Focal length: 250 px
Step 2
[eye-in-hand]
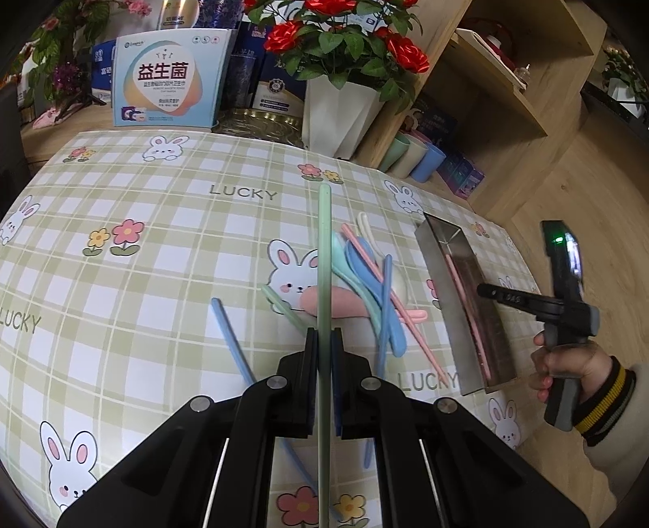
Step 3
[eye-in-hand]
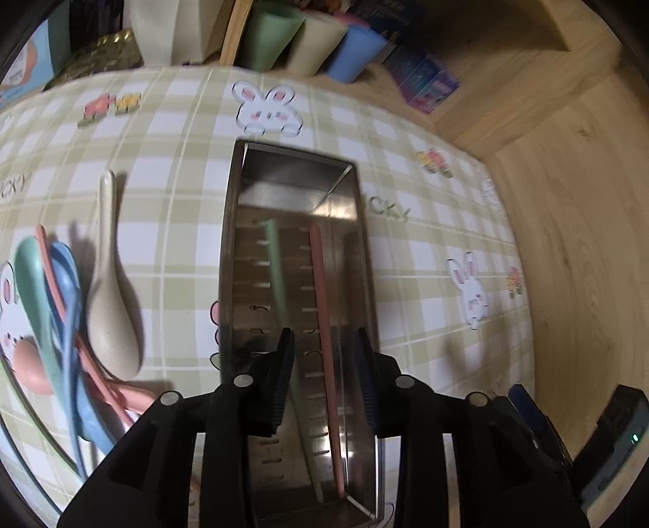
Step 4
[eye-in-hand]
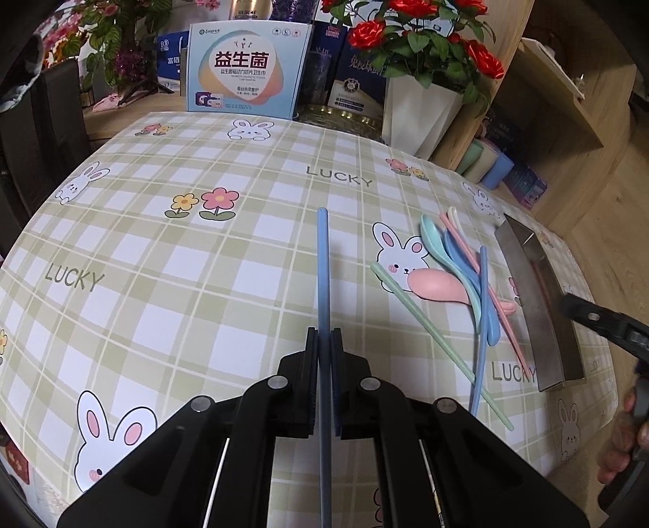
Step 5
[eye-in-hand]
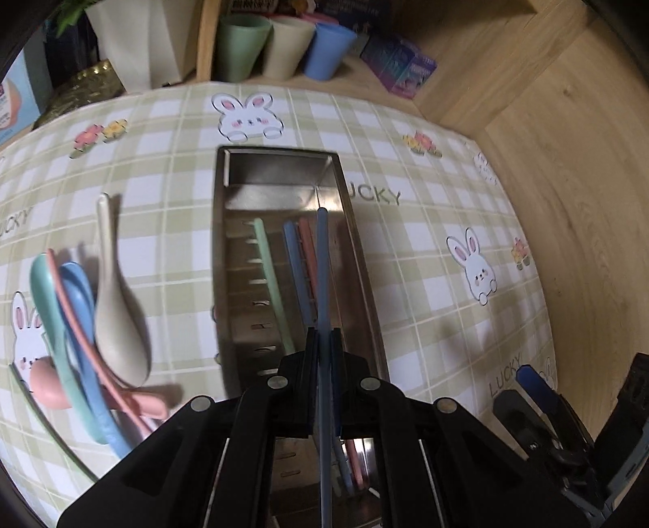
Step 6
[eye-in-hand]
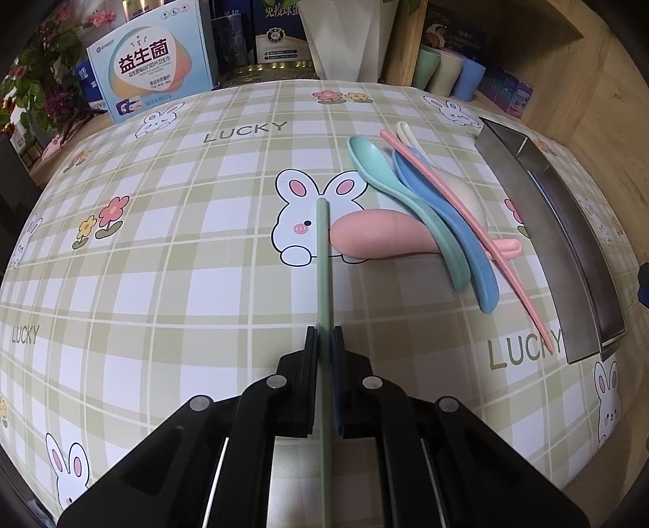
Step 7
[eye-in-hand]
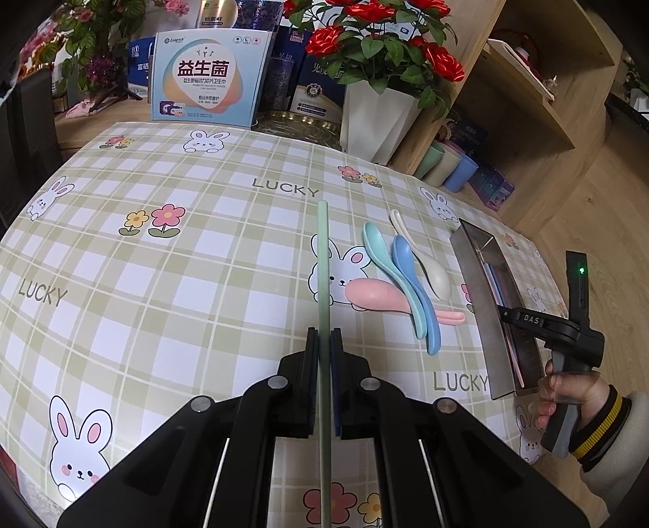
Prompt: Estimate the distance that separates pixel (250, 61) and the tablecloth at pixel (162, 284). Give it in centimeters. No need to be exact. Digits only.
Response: 47

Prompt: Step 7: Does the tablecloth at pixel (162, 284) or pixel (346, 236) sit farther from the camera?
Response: pixel (346, 236)

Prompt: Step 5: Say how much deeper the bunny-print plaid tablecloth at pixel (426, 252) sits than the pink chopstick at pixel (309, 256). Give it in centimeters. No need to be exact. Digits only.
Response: 5

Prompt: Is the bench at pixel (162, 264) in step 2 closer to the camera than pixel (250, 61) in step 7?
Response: Yes

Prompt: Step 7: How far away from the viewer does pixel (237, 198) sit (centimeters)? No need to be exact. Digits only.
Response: 29

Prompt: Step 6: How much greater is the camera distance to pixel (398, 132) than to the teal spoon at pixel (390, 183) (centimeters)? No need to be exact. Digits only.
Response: 5

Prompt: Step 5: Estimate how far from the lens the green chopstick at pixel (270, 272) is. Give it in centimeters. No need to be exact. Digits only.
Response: 18

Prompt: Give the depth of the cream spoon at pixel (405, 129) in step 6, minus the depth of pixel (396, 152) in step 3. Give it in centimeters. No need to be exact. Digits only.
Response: -7

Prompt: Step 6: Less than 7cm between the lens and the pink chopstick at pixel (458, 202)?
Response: No

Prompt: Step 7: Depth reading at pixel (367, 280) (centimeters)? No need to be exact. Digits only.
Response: 25

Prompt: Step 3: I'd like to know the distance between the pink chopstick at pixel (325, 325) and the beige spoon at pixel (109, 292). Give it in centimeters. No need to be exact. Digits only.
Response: 15

